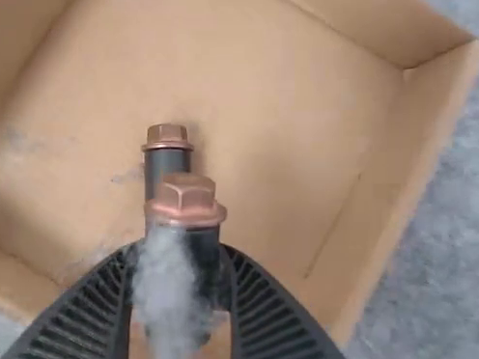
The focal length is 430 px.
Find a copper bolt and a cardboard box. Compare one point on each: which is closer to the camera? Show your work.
Copper bolt: at (161, 135), depth ≈ 18.1 cm
Cardboard box: at (316, 84), depth ≈ 20.8 cm
Comparison: 18.1 < 20.8
Closer to the camera: copper bolt
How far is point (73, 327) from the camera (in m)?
0.095
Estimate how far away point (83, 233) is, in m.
0.191
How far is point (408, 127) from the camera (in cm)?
18.9
